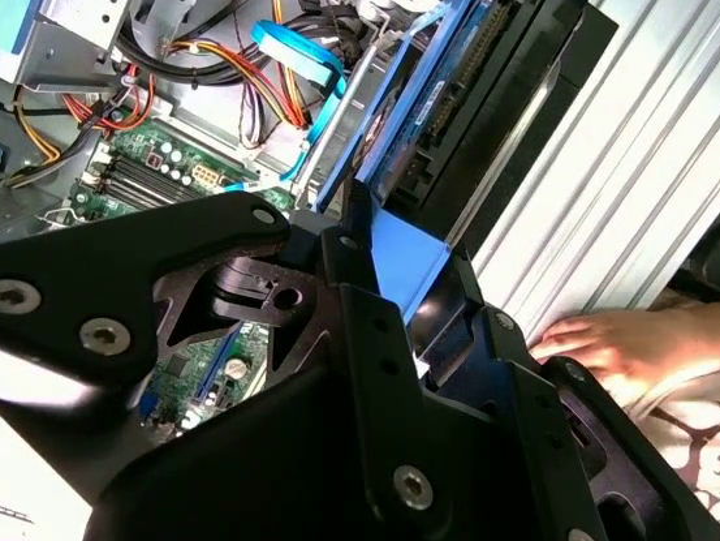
I want the depth gap: how far behind pixel (150, 267) is pixel (155, 28)? (in centimeters) Number only. 26.4
The disk at (475, 82): more than 22 centimeters from the lens or not? No
Give me the range from the camera to pixel (52, 51). (in centimeters) Number only. 27.6
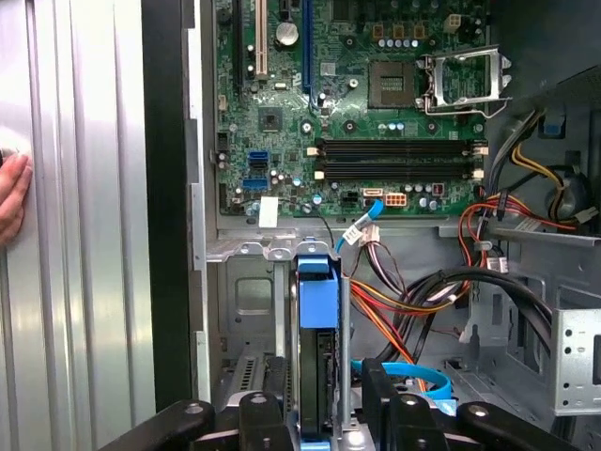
I want the depth gap: how far behind pixel (530, 65) is pixel (64, 28)? (in centimeters) Number only. 5.5
Pixel (153, 65): more than 8 centimeters from the lens or not? Yes
Give me the range from the camera to the disk at (318, 311). (in centimeters) Number only. 20.6
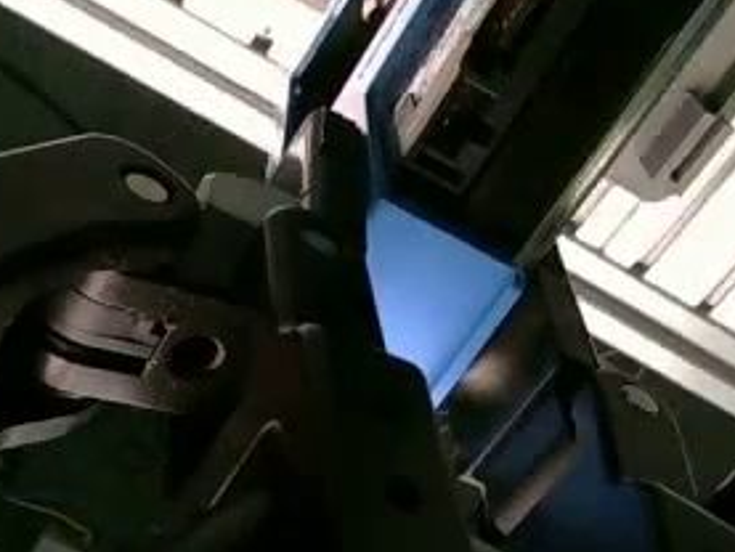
I want the depth gap: how far behind pixel (210, 205) is pixel (696, 301)? (in centimeters) Number only. 37.9
Pixel (348, 452): more than 10 centimeters from the lens or not? No
Give me the range from the camera to pixel (510, 35). (in centimeters) Number only. 13.3
